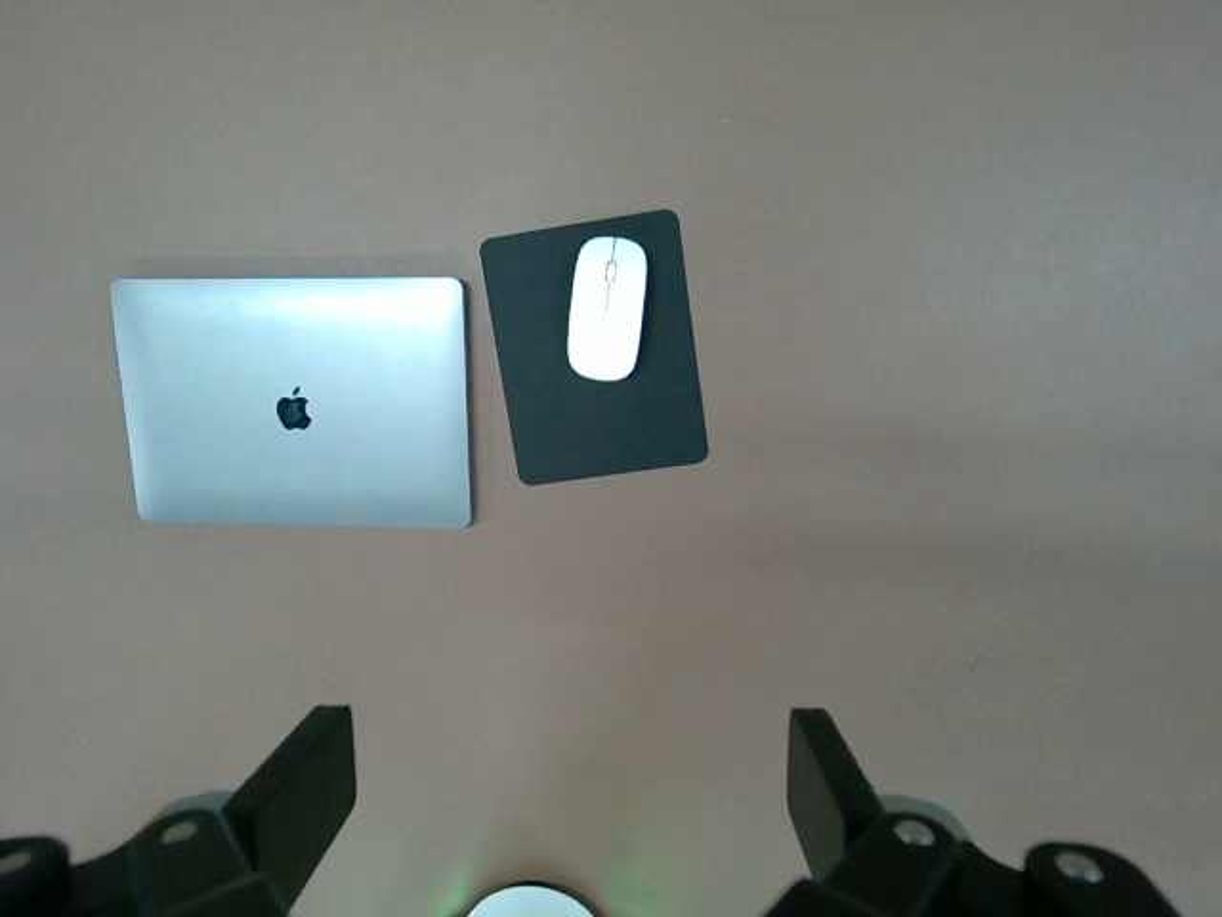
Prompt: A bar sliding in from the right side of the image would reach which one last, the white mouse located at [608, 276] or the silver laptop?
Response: the silver laptop

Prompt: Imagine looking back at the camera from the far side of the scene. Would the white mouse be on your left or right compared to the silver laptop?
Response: left

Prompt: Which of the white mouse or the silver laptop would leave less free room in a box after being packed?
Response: the silver laptop

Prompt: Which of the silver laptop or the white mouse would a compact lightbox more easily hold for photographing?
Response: the white mouse

